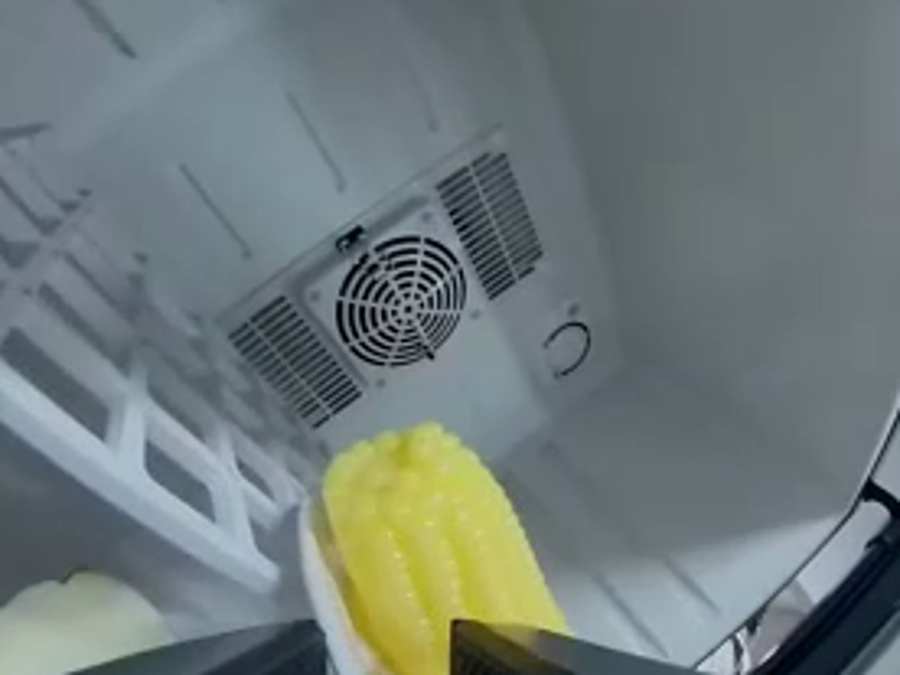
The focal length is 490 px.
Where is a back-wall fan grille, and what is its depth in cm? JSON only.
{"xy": [405, 311], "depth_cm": 27.3}
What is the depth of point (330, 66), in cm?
20.1
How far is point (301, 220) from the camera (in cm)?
23.5
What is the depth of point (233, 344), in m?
0.253
